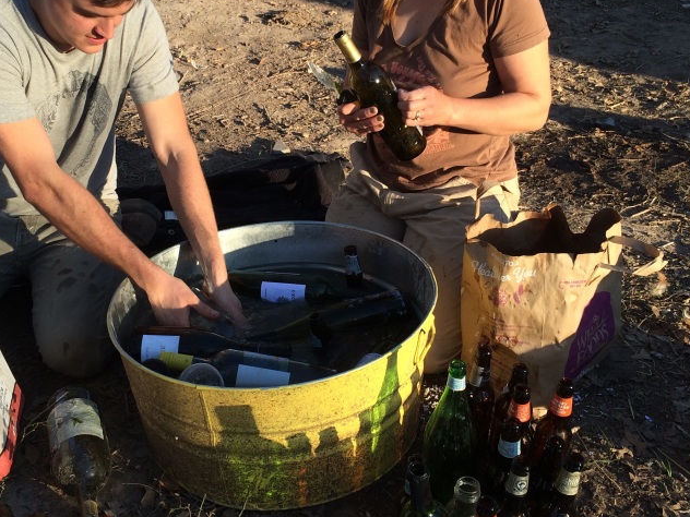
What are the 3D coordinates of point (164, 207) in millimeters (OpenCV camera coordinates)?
(-866, -243, 4320)

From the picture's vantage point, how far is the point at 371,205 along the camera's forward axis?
3.75 metres

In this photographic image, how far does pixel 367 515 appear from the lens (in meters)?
3.05

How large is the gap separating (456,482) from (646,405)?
1.11 metres

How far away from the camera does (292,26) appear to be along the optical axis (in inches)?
258

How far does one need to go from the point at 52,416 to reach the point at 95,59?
1.32m

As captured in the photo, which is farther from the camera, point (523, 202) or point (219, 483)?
point (523, 202)

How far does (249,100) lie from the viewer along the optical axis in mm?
5613

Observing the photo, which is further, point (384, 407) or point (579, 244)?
point (579, 244)

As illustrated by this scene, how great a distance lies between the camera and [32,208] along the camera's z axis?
3.64 meters

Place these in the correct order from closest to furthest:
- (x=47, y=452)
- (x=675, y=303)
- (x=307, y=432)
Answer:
(x=307, y=432) < (x=47, y=452) < (x=675, y=303)

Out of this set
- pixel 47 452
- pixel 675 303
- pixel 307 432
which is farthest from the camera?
pixel 675 303

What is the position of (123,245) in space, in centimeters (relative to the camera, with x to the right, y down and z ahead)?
(-74, -4, 304)

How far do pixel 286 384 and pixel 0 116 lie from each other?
1337 mm

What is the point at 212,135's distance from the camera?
5.23 m

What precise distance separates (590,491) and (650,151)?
2.50 m

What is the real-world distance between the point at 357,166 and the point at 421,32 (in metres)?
0.66

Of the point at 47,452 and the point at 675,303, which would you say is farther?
the point at 675,303

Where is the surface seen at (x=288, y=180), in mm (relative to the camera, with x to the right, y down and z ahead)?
(-275, -381, 4423)

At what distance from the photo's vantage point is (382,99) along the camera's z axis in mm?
3479

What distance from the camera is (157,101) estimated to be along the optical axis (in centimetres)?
347

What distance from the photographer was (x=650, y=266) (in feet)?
10.6

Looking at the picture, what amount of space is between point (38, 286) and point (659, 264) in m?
2.36
